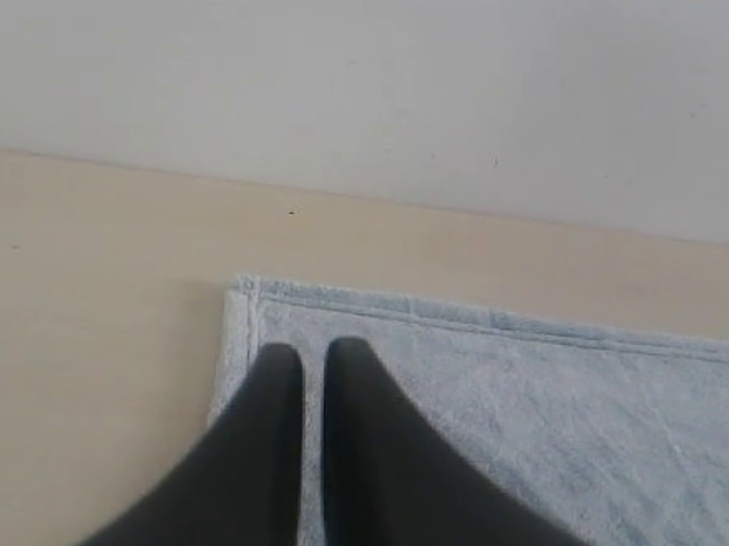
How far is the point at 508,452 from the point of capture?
0.432 meters

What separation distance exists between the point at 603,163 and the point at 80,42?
0.428 metres

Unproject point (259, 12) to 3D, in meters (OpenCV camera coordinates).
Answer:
(-0.079, -0.198, 0.607)

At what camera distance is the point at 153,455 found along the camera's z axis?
1.282 ft

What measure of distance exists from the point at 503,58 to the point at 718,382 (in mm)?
276

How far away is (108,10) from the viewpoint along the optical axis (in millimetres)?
606

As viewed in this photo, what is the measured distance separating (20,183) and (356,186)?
0.877 ft

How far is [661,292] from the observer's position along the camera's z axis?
0.618 metres

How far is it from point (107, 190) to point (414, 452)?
0.588 m

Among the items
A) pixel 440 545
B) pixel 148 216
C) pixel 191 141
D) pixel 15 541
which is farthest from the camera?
pixel 191 141

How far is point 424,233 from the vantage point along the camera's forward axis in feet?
2.131

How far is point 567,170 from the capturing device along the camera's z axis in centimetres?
67.8

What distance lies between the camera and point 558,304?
0.579m

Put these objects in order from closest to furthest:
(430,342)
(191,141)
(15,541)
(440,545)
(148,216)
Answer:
1. (440,545)
2. (15,541)
3. (430,342)
4. (148,216)
5. (191,141)

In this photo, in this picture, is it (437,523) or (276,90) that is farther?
(276,90)

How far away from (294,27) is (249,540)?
23.13 inches

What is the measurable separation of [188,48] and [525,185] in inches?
11.64

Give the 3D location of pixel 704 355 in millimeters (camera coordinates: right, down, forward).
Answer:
(215, 52, 544)

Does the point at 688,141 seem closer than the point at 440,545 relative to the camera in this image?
No

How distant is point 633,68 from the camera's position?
2.085 feet

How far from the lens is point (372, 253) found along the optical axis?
0.605 m

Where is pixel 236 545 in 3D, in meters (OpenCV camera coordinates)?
(-0.010, 0.021, 0.066)

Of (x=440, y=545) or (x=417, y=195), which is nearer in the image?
(x=440, y=545)
